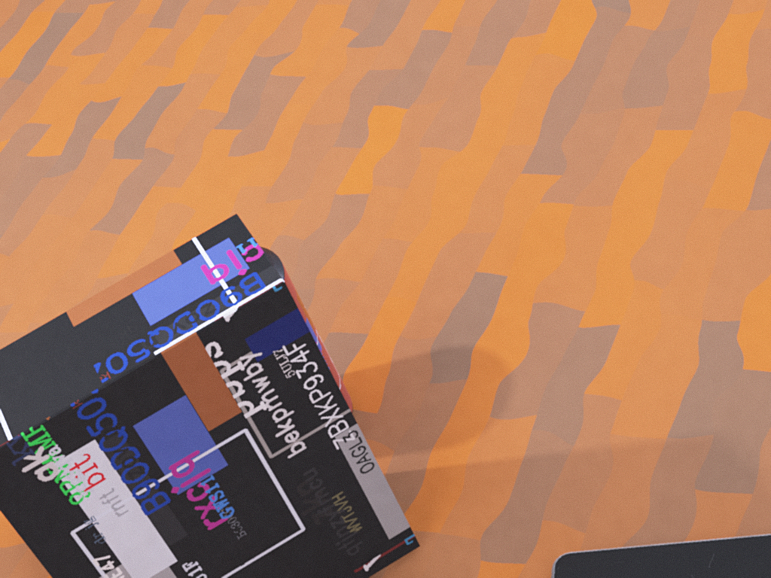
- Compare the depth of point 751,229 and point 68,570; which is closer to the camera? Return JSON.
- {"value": "point 68,570"}
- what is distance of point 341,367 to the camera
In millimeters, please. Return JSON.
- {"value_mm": 1023}
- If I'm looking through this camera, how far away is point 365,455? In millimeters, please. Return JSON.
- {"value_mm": 854}
